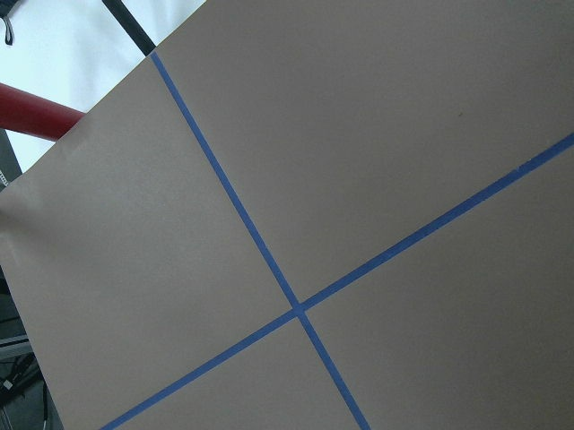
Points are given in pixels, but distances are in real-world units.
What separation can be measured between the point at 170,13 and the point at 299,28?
279 mm

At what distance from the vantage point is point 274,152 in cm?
49.4

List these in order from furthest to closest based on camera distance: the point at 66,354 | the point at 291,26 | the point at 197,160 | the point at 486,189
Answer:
the point at 66,354, the point at 197,160, the point at 291,26, the point at 486,189

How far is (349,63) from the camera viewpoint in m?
0.467

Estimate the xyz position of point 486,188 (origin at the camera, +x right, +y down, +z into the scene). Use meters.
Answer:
(0.196, -0.028, 0.410)

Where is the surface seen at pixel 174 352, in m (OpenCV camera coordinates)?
(-0.143, 0.171, 0.527)

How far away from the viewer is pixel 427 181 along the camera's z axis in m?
0.431

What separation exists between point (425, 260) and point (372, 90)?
0.191 metres

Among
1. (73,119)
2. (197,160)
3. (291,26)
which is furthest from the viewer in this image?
(73,119)

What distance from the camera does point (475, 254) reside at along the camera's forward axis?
0.410m

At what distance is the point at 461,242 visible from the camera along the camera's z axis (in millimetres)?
415

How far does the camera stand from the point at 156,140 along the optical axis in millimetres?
557

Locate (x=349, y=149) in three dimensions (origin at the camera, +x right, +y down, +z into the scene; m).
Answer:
(0.068, -0.076, 0.462)

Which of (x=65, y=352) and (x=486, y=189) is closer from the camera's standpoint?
(x=486, y=189)

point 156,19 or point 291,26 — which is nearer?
point 291,26

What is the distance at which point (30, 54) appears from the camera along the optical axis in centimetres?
79.0

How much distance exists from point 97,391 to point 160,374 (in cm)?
10.9

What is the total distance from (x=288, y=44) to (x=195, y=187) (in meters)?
0.209

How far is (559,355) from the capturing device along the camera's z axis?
38.0 cm

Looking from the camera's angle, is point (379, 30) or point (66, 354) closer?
point (379, 30)

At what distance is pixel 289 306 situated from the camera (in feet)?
1.563

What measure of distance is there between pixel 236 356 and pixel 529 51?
45.1 cm

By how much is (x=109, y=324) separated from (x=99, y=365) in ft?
0.192
